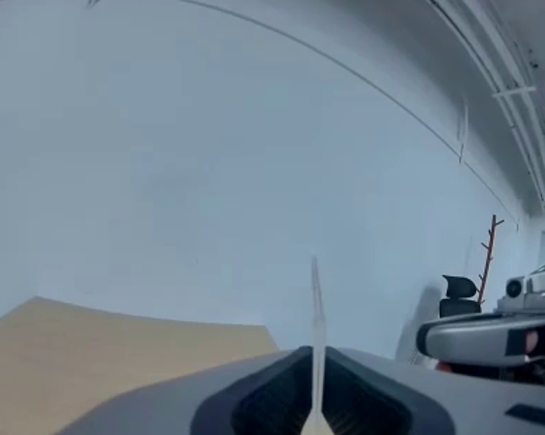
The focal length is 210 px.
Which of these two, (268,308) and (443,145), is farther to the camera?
(443,145)

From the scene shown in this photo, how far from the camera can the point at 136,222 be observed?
2.442 ft

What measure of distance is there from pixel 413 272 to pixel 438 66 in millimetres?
1772

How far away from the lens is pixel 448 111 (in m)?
1.317

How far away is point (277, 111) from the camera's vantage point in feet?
2.946

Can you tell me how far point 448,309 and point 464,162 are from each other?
50.97 inches

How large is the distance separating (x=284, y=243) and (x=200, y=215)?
14.33 inches

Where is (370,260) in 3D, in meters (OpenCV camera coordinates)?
(0.532, 0.231, 1.061)

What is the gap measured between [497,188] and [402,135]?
1.945 m

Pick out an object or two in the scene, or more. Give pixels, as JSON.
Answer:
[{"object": "holder", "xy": [319, 373]}]

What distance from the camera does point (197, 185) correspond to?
81.1 cm

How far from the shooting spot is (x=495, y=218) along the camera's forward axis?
47.88 inches

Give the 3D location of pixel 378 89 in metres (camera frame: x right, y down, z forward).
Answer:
(0.592, -0.784, 1.073)

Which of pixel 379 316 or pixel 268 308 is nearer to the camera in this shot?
pixel 268 308

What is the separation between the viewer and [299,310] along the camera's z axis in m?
0.939

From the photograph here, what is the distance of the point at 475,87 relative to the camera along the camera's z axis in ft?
5.014

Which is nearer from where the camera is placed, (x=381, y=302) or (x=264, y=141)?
(x=264, y=141)

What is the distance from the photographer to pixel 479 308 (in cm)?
101.0
